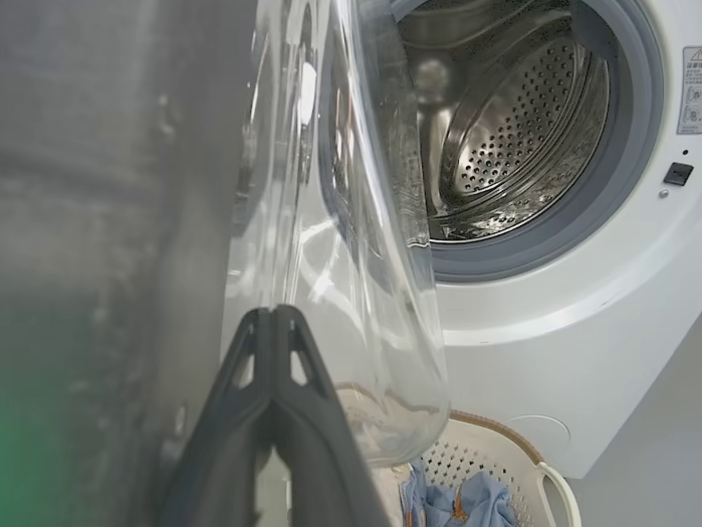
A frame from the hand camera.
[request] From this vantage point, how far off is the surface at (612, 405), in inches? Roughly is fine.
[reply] 25 in.
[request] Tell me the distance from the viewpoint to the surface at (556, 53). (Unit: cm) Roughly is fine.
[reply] 70 cm.
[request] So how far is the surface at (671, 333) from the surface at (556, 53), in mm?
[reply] 385 mm.
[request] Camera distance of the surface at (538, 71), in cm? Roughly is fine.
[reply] 72 cm.
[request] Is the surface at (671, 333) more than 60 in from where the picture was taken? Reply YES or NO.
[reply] NO.
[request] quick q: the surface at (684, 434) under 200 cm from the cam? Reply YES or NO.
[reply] YES.
